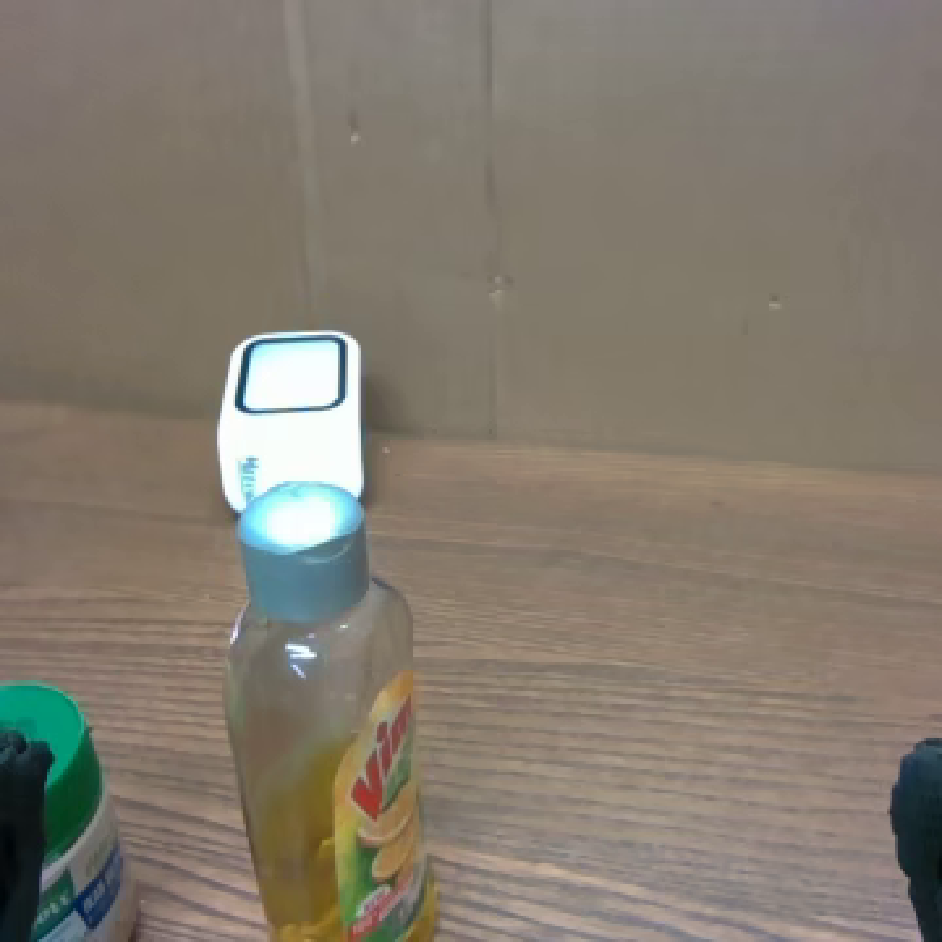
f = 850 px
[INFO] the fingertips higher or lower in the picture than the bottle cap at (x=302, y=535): Lower
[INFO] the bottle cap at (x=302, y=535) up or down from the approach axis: Down
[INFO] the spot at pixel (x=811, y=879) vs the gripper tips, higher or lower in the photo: Lower
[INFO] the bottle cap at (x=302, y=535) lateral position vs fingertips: Left: 4.5 cm
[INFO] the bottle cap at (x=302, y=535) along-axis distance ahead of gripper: 10.6 cm
